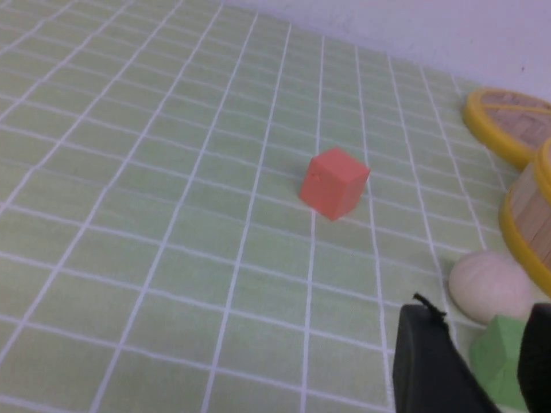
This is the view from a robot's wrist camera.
| depth at the surface at (399, 51) | 762 mm |
| d(the surface at (399, 51), the surface at (271, 178)) | 439 mm |
| farther from camera (the surface at (48, 215) vs the surface at (405, 269)) | The surface at (405, 269) |
| estimated depth of the surface at (250, 385) | 261 mm |
| farthest of the surface at (271, 178) and the surface at (282, 323) | The surface at (271, 178) |
| estimated depth of the surface at (472, 368) | 314 mm |
| the surface at (48, 215) to the surface at (472, 368) dist | 274 mm |
